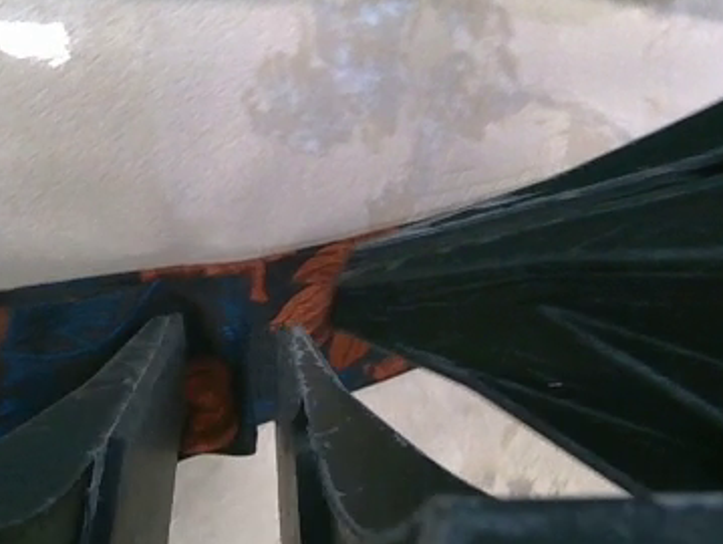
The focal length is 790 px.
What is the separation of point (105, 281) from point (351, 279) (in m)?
0.049

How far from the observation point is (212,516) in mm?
180

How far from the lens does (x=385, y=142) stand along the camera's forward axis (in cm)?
22.1

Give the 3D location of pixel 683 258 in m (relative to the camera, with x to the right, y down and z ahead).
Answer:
(0.042, -0.002, 0.109)

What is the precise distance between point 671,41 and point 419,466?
35.4 centimetres

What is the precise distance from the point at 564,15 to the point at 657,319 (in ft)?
0.683

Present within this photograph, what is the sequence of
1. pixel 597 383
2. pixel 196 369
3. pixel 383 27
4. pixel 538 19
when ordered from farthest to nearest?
1. pixel 538 19
2. pixel 383 27
3. pixel 196 369
4. pixel 597 383

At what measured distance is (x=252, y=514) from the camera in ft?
0.624

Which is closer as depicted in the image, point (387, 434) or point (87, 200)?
point (387, 434)

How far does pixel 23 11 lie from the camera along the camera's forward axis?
136 millimetres

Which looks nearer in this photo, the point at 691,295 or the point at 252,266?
the point at 691,295

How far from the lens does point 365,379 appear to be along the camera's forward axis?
21.2 cm

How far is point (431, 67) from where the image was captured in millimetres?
235

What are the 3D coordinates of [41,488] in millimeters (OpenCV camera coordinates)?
(-30, 21, 73)

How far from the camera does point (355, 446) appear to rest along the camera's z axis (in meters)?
0.089

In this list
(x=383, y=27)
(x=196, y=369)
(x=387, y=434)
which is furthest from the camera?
(x=383, y=27)

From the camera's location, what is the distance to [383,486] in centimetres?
7.8

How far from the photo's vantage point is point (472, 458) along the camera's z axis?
0.265m

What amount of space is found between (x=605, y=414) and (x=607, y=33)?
0.233 m

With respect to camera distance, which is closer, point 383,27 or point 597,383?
point 597,383

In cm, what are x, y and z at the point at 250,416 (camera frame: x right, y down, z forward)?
(-2.3, 2.9, 16.0)
